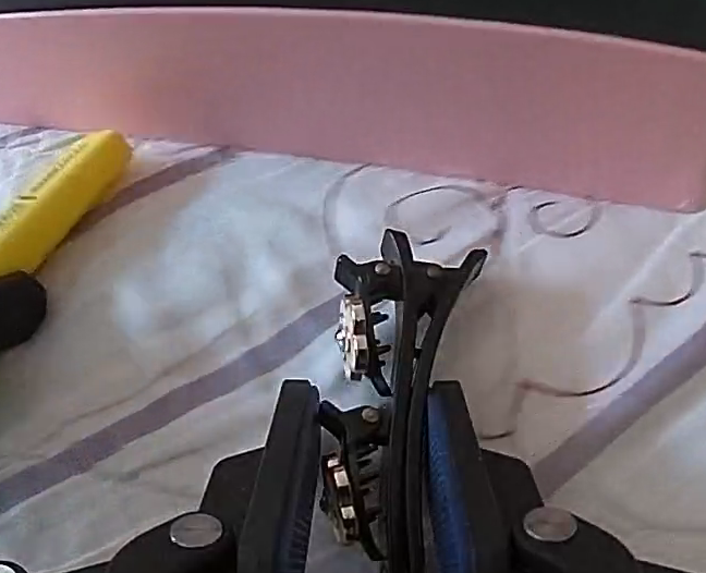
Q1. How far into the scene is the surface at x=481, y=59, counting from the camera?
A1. Maybe 13.7cm.

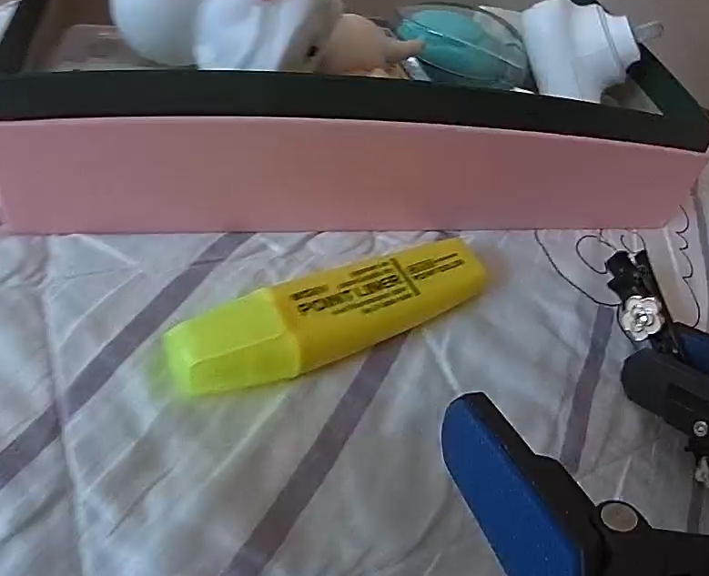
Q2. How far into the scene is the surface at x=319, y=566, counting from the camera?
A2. Maybe 12.3cm.

